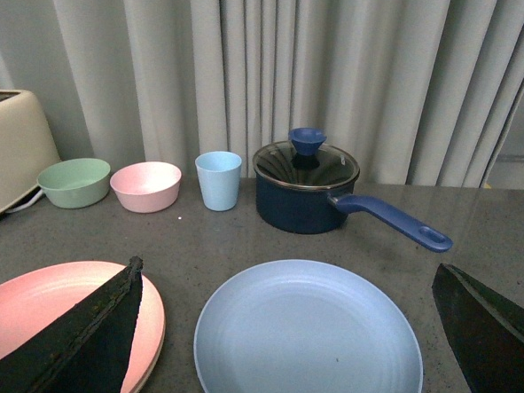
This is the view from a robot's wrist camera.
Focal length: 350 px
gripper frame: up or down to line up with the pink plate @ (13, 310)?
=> down
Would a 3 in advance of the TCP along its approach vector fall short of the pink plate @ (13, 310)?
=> yes
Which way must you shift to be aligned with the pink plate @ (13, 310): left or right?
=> left
